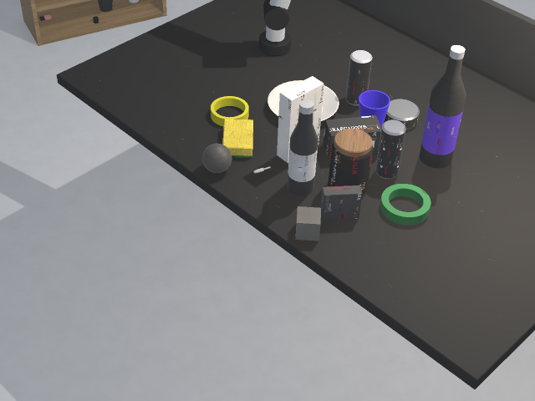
How far from the camera would you say the box at pixel x=340, y=202 is? No need to be exact.
Answer:
Approximately 1.9 m.
How far does the cube at pixel x=308, y=223 lie from the point of view of this shot? No need to be exact.
Answer:
Approximately 1.9 m.
depth check: the spot at x=318, y=236 vs the spot at x=292, y=53, which is farther
Answer:
The spot at x=292, y=53.
From this vantage point, how far off is the bottle at pixel x=303, y=152? No need to be exact.
Answer:
Approximately 1.9 m.
depth of the spot at x=450, y=143
No need to be exact.
Answer:
Approximately 2.0 m.
Depth comparison between the spot at x=355, y=144 and the spot at x=327, y=99: which is farther?
Answer:
The spot at x=327, y=99.
